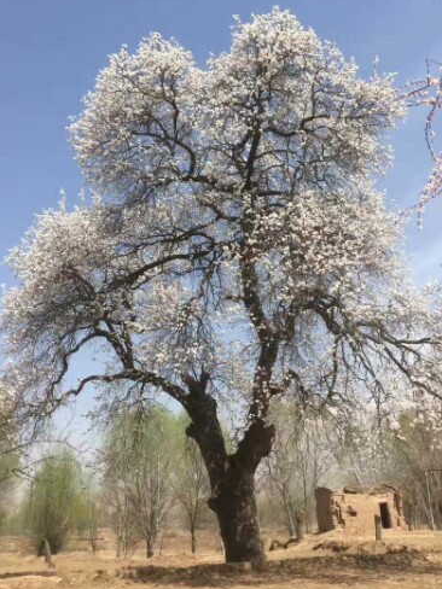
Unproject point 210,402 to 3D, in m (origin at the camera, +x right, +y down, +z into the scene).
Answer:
(-0.25, 2.67, 15.33)

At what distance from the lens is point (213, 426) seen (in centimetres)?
1518

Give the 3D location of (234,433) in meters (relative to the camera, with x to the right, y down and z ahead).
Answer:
(0.34, 3.35, 14.91)

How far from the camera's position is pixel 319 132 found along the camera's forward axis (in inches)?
611

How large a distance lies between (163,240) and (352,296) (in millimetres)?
4969

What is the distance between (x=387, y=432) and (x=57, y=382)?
798cm

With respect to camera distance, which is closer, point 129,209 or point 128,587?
point 128,587

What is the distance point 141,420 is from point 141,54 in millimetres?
9427

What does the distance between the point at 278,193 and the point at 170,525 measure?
60574 millimetres

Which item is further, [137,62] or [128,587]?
[137,62]

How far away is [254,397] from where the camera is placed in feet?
47.3

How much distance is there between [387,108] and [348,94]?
3.29ft

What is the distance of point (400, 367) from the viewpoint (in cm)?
1372

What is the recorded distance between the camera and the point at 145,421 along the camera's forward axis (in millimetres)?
16592

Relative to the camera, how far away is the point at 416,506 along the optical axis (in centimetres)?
4856

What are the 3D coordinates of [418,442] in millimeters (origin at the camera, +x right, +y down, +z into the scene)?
(9460, 7073, 29546)

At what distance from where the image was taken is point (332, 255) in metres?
13.5

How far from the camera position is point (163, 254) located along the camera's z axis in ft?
52.0

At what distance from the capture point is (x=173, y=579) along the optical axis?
44.1 ft

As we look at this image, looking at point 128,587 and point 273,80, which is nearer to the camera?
point 128,587

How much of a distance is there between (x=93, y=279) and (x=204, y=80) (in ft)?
19.1
